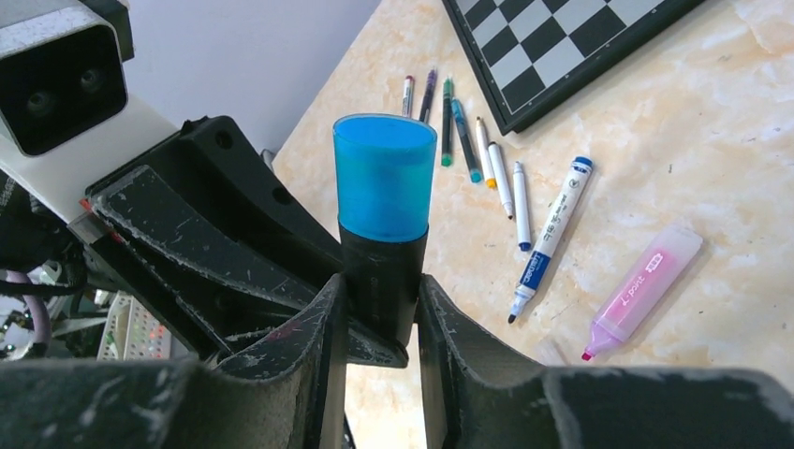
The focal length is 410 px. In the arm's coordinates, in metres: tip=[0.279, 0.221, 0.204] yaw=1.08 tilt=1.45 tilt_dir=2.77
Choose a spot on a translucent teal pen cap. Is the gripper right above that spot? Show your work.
Translucent teal pen cap: at (384, 144)
Where the gripper would land: (585, 363)
Offset right in the image ≈ 0.040 m (measured in the arm's xy plane; from this camera angle, the point appears left of the landing spot)
Offset up in the image ≈ 0.015 m
Image right, in the arm's axes = (cos(yaw), sin(yaw)) = (cos(1.08), sin(1.08)) = (0.471, 0.882)
Image up, in the arm's axes = (-sin(yaw), cos(yaw)) = (-0.882, 0.471)
Move = offset right × image right + offset up × image up = 0.040 × (0.471, 0.882) + 0.015 × (-0.882, 0.471) = (0.006, 0.042) m
Goal = tip + move = (0.279, 0.221) + (0.006, 0.042) = (0.285, 0.263) m
Distance to move = √(0.006² + 0.042²) = 0.042 m
Lined up (within 0.02 m)? 0.042 ≥ 0.02, so no
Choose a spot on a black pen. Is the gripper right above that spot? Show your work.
Black pen: at (475, 173)
Where the gripper would land: (585, 363)
Offset right in the image ≈ -0.059 m
Offset up in the image ≈ 0.186 m
Image right, in the arm's axes = (cos(yaw), sin(yaw)) = (cos(1.08), sin(1.08)) = (0.471, 0.882)
Image up, in the arm's axes = (-sin(yaw), cos(yaw)) = (-0.882, 0.471)
Move = offset right × image right + offset up × image up = -0.059 × (0.471, 0.882) + 0.186 × (-0.882, 0.471) = (-0.192, 0.036) m
Goal = tip + move = (0.279, 0.221) + (-0.192, 0.036) = (0.087, 0.257) m
Distance to move = √((-0.192)² + 0.036²) = 0.195 m
Lined up (within 0.02 m)? 0.195 ≥ 0.02, so no
